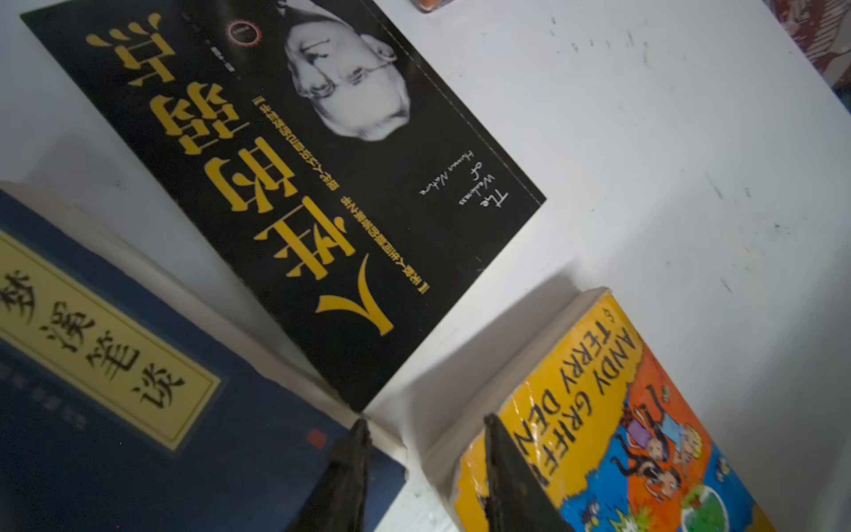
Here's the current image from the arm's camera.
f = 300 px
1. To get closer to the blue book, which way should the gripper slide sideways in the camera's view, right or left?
Left.
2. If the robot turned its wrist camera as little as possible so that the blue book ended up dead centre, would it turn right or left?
Left.
